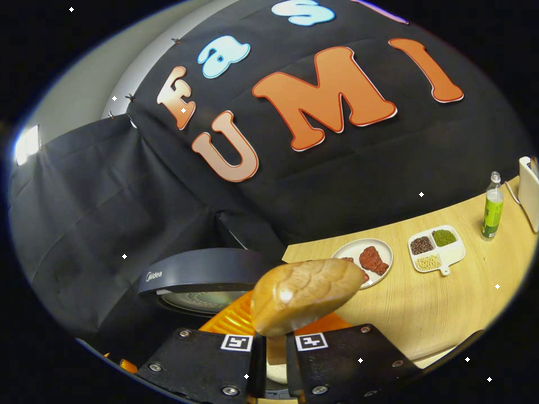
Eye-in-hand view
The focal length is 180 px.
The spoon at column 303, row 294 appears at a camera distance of 0.06 m.
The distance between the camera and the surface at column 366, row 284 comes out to 0.39 m.
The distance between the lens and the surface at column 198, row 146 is 0.73 m.
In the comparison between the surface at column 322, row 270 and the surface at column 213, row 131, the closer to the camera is the surface at column 322, row 270.
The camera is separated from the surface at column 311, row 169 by 0.60 m.
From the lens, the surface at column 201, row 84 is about 0.54 m away.
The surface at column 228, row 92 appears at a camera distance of 0.53 m.
